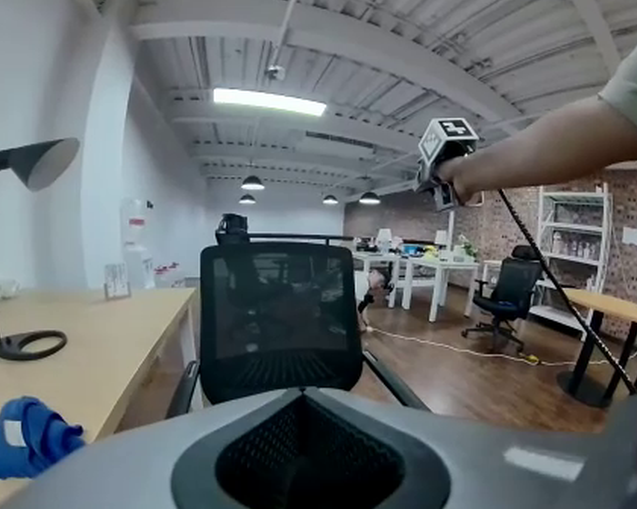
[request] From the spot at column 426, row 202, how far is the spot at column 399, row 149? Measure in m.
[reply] 1.9
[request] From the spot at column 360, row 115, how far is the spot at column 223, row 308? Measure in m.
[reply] 4.0
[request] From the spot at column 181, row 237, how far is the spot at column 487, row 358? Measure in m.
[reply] 4.8
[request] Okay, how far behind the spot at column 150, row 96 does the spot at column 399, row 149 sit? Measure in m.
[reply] 2.1
